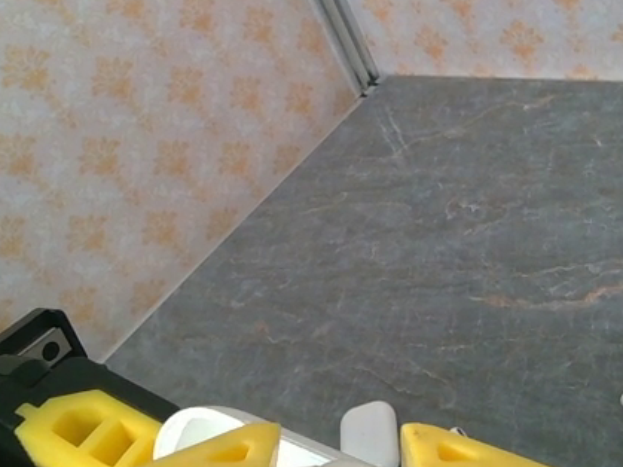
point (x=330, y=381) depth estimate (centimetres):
50.3
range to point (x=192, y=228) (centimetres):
82.0
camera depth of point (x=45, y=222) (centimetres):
69.6
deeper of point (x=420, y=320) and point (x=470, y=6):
point (x=470, y=6)
